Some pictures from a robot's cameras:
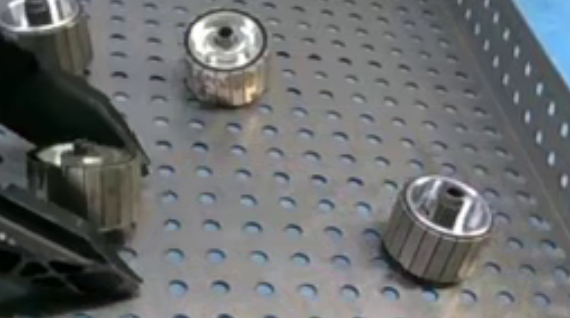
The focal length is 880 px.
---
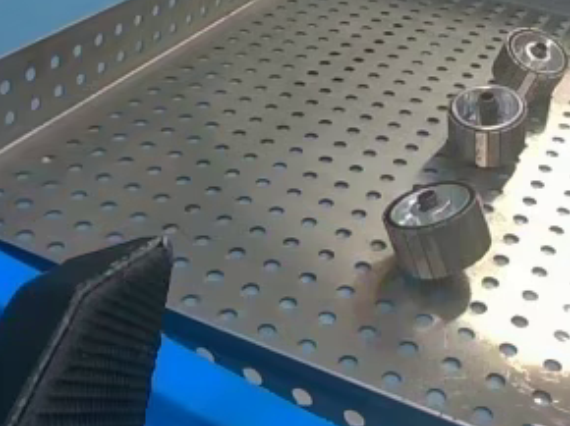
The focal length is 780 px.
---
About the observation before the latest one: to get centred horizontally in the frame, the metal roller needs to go left.
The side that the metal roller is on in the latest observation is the right.
